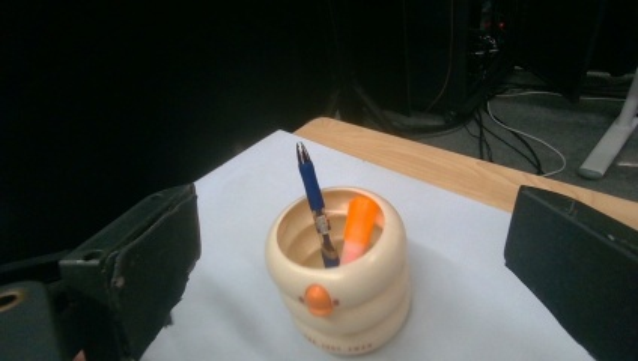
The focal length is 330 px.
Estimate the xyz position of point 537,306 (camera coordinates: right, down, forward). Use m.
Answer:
(0.171, 0.098, 0.252)

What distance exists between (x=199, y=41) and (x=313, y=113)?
0.629m

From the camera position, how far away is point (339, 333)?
8.90 inches

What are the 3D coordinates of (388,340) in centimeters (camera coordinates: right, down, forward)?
(5.5, 12.7, 25.6)

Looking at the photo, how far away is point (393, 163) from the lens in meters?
0.473

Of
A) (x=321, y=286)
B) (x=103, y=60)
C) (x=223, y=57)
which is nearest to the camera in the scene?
(x=321, y=286)

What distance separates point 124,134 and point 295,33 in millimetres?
766

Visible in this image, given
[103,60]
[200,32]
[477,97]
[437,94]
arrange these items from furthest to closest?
[477,97], [437,94], [200,32], [103,60]

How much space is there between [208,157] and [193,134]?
0.108 meters

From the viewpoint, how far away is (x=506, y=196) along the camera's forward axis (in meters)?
0.377

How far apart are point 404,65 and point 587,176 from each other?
0.803 metres

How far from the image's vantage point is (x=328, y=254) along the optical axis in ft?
0.856

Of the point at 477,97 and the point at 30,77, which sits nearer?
the point at 30,77

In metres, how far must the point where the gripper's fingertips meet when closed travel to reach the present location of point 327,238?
0.152

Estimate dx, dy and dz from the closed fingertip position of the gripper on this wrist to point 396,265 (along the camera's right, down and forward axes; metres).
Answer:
(0.042, 0.050, 0.102)

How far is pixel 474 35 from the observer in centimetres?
154.6

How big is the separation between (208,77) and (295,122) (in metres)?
0.472

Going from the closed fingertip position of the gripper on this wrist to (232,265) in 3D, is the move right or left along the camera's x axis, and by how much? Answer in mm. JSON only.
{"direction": "left", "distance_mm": 103}

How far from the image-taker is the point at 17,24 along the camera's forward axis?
77.2 cm

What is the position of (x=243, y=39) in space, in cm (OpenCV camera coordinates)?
(-27.5, -51.1, 118.9)

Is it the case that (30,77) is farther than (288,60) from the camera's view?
No

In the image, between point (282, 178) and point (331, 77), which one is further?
point (331, 77)

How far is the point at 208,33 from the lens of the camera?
1.094 m

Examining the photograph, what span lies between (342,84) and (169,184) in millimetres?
852

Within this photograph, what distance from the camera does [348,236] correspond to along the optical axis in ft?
0.816

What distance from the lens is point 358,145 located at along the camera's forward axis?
1.741 feet

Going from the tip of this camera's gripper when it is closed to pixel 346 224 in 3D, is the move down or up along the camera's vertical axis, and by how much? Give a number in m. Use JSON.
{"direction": "down", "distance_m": 0.028}
